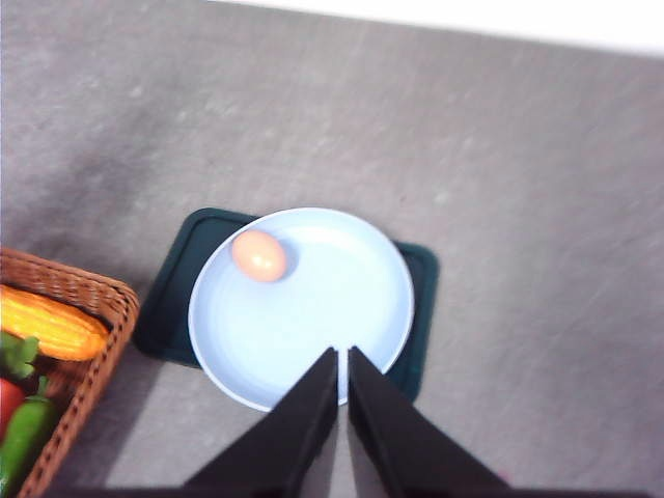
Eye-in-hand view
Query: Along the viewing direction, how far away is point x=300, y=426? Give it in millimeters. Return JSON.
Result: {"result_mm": 81}
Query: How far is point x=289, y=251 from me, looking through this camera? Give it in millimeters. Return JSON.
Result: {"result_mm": 467}
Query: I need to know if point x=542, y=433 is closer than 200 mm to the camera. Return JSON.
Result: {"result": false}
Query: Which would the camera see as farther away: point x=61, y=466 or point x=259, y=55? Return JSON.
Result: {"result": "point x=259, y=55"}
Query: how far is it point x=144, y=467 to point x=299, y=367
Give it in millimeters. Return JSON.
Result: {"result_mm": 146}
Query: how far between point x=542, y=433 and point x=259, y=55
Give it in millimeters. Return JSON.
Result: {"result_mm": 553}
